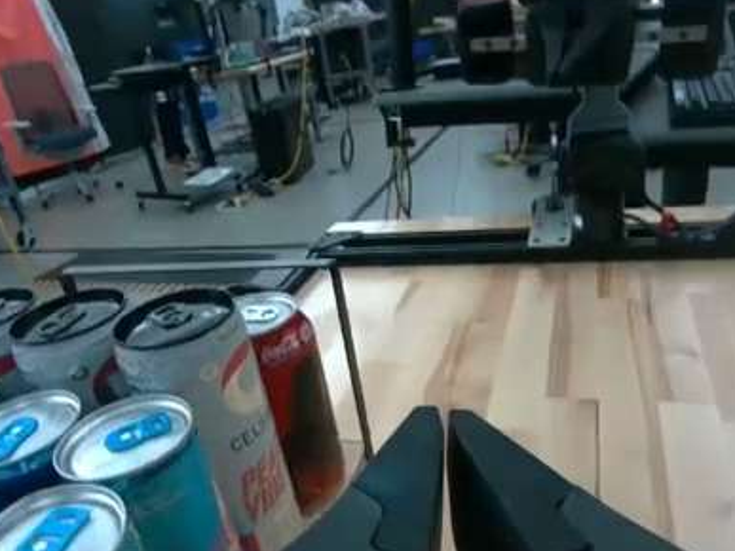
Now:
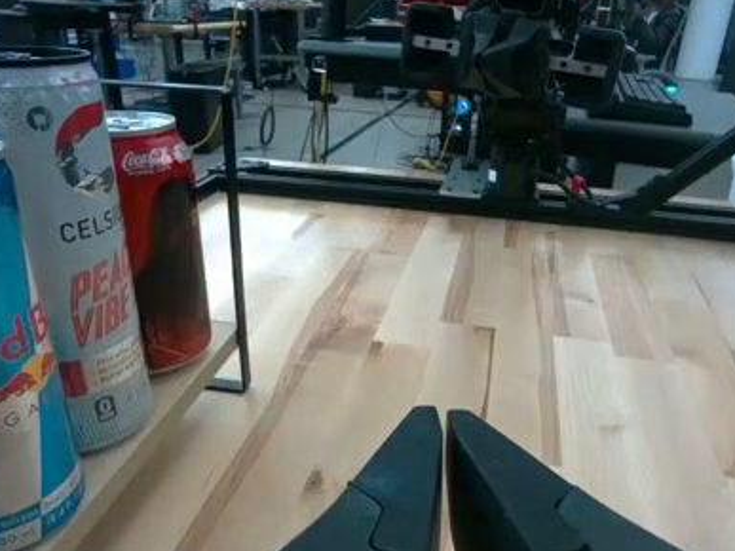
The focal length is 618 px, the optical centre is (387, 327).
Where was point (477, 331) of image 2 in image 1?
[581, 405]
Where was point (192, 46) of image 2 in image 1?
[268, 83]
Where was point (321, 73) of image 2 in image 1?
[397, 120]
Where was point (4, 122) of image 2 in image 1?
[184, 379]
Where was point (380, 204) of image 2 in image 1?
[471, 262]
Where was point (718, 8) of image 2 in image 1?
out of view
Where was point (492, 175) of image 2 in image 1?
[578, 222]
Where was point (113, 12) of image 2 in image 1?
[193, 66]
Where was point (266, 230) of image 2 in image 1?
[370, 310]
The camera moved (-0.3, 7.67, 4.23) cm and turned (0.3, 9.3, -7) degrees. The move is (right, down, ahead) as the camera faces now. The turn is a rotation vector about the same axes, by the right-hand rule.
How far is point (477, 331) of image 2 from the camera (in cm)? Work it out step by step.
Same point in image 1: (581, 405)
Lens distortion: small
Without the rotation = (581, 405) rotated by (-0.3, -9.3, 7) degrees = (465, 422)
Disparity in y = 422 − 331 = 91 px
Pixels from centre = 422 − 327 = 95 px
Depth = (focal length × move down − pixels from centre × move ahead) ÷ disparity = (618 × 7.67 − 95 × 4.23) ÷ 91 = (4740.06 − 401.85) ÷ 91 = 4338.21 ÷ 91 = 47.7 cm
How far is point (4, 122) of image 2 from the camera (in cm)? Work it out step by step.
Same point in image 1: (184, 379)
Lens distortion: small
Without the rotation = (184, 379) rotated by (-0.3, -9.3, 7) degrees = (60, 353)
Disparity in y = 353 − 122 = 231 px
Pixels from centre = 353 − 327 = 26 px
Depth = (focal length × move down − pixels from centre × move ahead) ÷ disparity = (618 × 7.67 − 26 × 4.23) ÷ 231 = (4740.06 − 109.98) ÷ 231 = 4630.08 ÷ 231 = 20.0 cm
